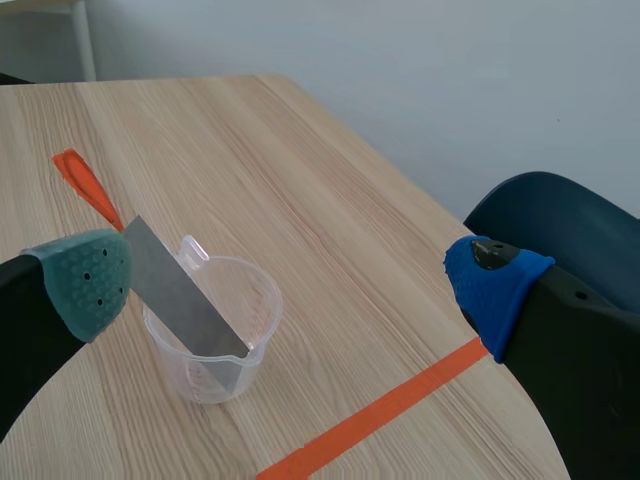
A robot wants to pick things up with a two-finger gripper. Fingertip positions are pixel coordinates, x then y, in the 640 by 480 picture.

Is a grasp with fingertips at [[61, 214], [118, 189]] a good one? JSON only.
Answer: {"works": true}

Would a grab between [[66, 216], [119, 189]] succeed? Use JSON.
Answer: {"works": true}

